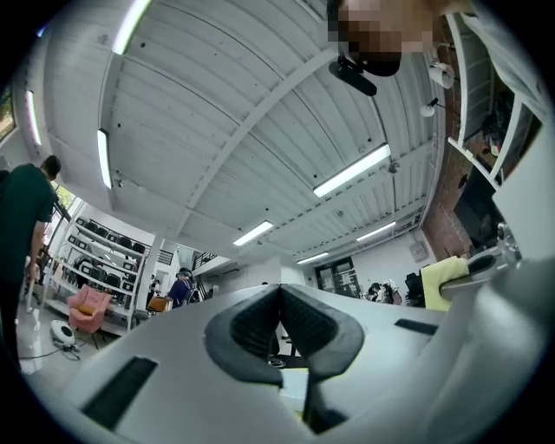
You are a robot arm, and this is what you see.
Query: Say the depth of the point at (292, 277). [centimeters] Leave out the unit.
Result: 443.5
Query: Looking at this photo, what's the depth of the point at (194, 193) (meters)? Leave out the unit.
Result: 1.949
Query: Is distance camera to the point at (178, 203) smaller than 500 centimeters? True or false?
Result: True
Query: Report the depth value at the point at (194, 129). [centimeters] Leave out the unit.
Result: 125.9
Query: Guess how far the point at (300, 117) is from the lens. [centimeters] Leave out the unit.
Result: 127.7
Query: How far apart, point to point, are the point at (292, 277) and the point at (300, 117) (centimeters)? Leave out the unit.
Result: 453.3
